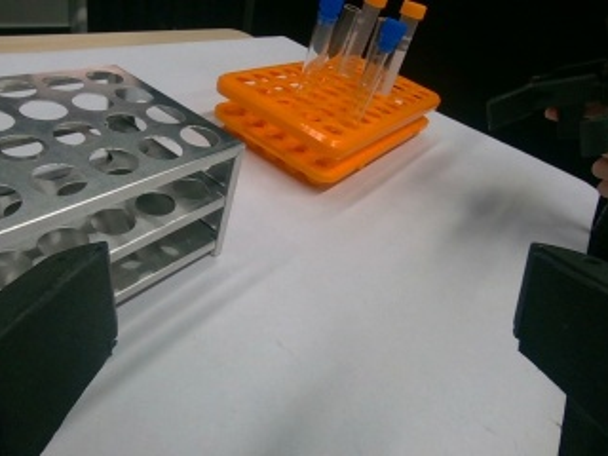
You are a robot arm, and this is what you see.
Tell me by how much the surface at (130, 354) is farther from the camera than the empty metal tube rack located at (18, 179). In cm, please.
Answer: ~4.4 cm
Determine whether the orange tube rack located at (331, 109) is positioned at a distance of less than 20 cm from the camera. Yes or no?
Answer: no
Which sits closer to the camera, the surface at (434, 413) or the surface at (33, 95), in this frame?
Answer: the surface at (33, 95)
